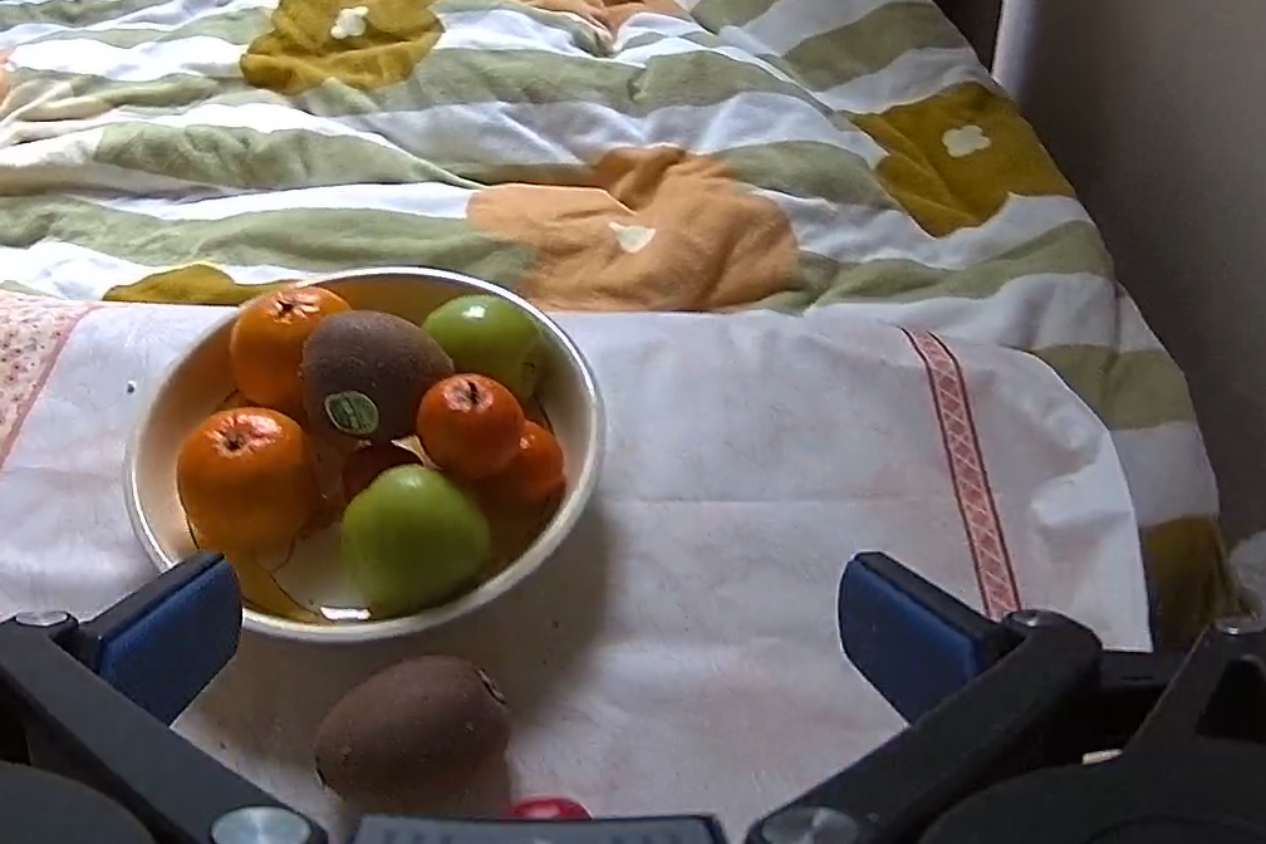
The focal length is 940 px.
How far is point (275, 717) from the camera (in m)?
0.32
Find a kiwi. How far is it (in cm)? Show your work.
Location: (376, 374)
Edges: (321, 440), (405, 319)
Span in the image = sqrt((405 - 321)^2 + (440 - 319)^2) = 147 px
Physical span ≈ 5.9 cm
Distance = focal length * physical span / span in the image = 940 * 5.9 / 147 = 37.7 cm
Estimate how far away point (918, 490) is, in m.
0.38
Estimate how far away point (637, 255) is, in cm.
77.2
